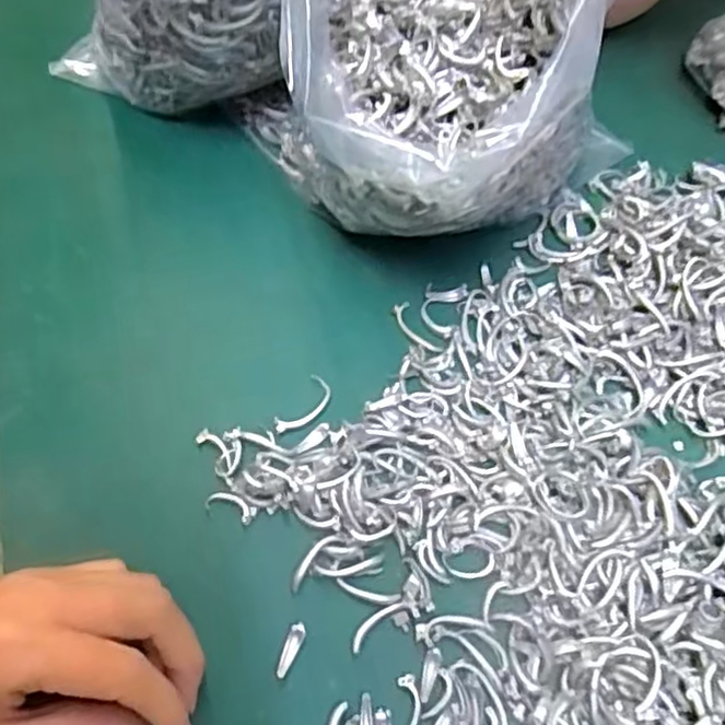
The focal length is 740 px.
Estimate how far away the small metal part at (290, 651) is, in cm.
27.9
